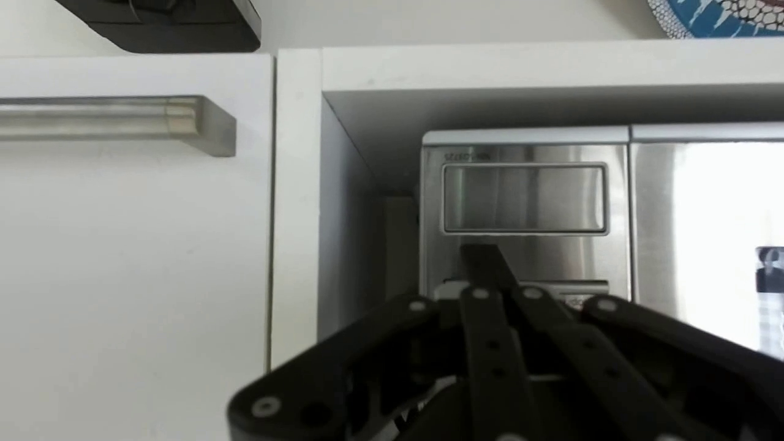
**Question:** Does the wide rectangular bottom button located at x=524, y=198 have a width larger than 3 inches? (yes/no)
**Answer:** no

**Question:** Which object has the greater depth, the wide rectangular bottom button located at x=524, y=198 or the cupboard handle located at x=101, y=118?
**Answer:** the wide rectangular bottom button

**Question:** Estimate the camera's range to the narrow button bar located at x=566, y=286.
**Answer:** 18.8 centimetres

